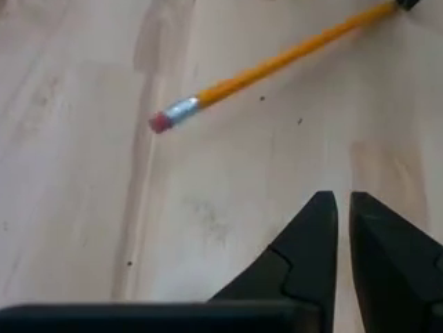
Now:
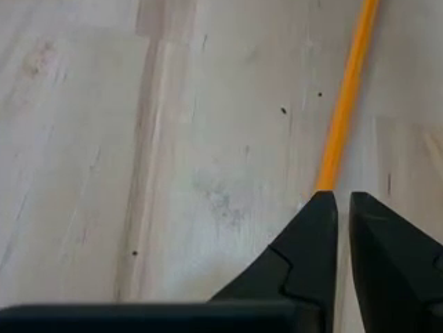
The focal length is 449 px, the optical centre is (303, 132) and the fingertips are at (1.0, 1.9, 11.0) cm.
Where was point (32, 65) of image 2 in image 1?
[42, 96]
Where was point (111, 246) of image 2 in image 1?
[108, 257]
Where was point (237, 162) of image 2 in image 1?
[224, 181]
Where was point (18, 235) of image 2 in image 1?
[25, 246]
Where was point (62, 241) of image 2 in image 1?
[65, 252]
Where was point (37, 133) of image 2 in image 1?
[45, 155]
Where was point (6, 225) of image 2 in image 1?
[15, 237]
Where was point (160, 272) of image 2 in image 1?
[153, 281]
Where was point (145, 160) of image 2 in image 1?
[140, 180]
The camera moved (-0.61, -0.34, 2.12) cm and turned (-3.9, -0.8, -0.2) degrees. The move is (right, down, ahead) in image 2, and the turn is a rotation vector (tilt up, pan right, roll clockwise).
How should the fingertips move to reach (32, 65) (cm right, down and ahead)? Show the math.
In image 1: (42, 96)
Lens distortion: small
Corrected for the turn = (42, 96) rotated by (3.9, 0.8, 0.2) degrees = (48, 65)
Parallax in x = 48 - 32 = 16 px
Pixels from centre = 48 - 303 = -255 px
Depth = (focal length × move right - pixels from centre × move ahead) / parallax = (449 × (-0.61) - (-255) × 2.12) / 16 = (-273.89 - (-540.6)) / 16 = 266.71 / 16 = 16.7 cm
Right of the camera = (x - centre x) × depth / focal length = (32 - 303) × 16.7 / 449 = -10.1 cm
Down from the camera = (y - centre y) × depth / focal length = (65 - 132) × 16.7 / 449 = -2.5 cm
From the fingertips = (right, down, depth) - fingertips = (-10.1, -2.5, 16.7) - (1.0, 1.9, 11.0) = (-11.1, -4.4, 5.7) cm
Between the fingers? no
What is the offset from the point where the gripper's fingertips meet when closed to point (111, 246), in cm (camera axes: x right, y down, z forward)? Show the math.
In image 1: (108, 257)
Lens distortion: small
Corrected for the turn = (108, 257) rotated by (3.9, 0.8, 0.2) degrees = (118, 223)
Parallax in y = 223 - 246 = -23 px
Pixels from centre = 223 - 132 = 91 px
Depth = (focal length × move down - pixels from centre × move ahead) / parallax = (449 × (-0.34) - 91 × 2.12) / (-23) = (-152.66 - 192.92) / (-23) = -345.58 / (-23) = 15.0 cm
Right of the camera = (x - centre x) × depth / focal length = (111 - 303) × 15.0 / 449 = -6.4 cm
Down from the camera = (y - centre y) × depth / focal length = (246 - 132) × 15.0 / 449 = 3.8 cm
From the fingertips = (right, down, depth) - fingertips = (-6.4, 3.8, 15.0) - (1.0, 1.9, 11.0) = (-7.4, 1.9, 4.0) cm
Between the fingers? no
